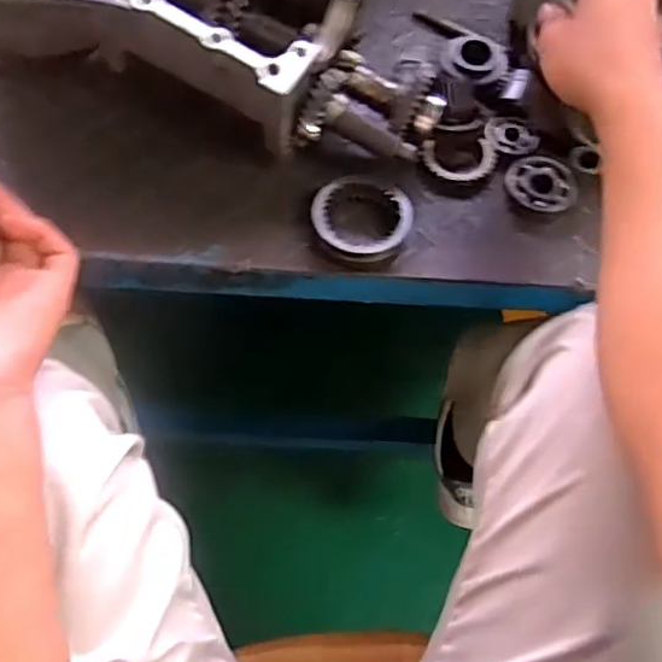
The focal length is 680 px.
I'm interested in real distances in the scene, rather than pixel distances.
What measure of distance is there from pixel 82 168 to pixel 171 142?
71 mm

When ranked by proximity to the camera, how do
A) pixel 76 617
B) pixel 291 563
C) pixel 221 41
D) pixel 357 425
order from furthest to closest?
1. pixel 291 563
2. pixel 357 425
3. pixel 221 41
4. pixel 76 617

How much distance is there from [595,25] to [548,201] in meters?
0.131

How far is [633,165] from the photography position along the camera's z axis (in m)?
0.389

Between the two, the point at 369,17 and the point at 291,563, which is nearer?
the point at 369,17

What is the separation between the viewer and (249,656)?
63.7cm

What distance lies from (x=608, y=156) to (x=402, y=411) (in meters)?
0.600

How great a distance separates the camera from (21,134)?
1.802 ft

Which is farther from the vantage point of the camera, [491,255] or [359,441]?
[359,441]

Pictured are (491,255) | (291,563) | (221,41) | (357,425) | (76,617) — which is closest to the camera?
(76,617)

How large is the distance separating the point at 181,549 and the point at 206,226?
0.762 ft

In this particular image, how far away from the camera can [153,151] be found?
547 mm

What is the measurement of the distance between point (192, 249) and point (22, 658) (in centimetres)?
28.8

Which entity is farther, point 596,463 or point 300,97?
point 300,97

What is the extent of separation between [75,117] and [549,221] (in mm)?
386

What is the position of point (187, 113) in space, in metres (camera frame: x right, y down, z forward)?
(-0.115, -0.174, 0.562)

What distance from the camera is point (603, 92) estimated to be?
1.397ft

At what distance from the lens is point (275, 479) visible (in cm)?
109.3

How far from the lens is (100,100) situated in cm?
56.9

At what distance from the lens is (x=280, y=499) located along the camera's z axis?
109.5cm

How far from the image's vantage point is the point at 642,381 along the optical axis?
1.103 feet

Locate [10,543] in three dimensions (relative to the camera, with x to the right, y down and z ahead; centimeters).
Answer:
(-15.3, 10.1, 32.4)

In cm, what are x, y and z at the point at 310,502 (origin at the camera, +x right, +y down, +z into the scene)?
(-3.3, 28.1, 110.7)
